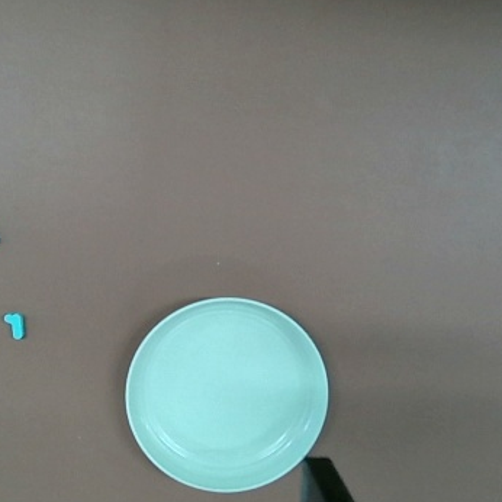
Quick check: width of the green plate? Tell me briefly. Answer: 19.8 centimeters
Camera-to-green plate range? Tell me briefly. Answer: I'd say 56.8 centimeters.
